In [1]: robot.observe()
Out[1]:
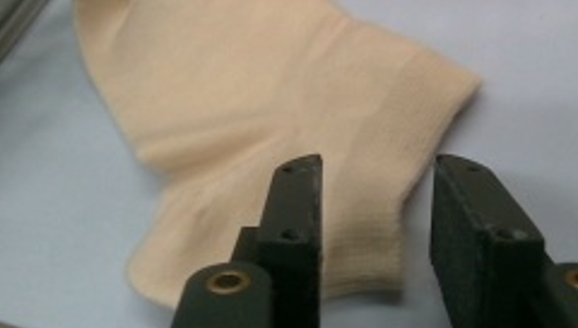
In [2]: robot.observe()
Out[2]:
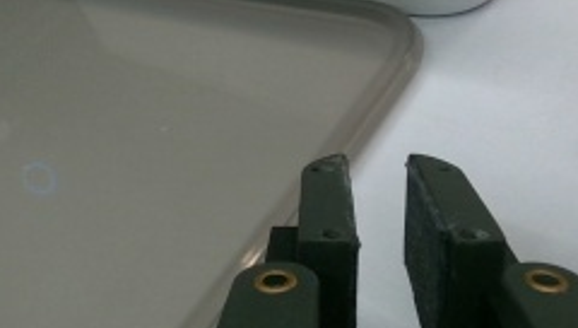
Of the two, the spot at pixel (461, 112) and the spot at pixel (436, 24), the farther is the spot at pixel (436, 24).
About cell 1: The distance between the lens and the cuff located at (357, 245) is 4.1 inches.
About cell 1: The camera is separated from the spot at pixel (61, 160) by 7.3 inches.
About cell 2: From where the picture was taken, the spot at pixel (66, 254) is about 6.7 inches away.
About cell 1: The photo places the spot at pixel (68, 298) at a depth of 5.8 inches.
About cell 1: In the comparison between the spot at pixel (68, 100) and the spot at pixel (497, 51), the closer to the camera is the spot at pixel (497, 51).
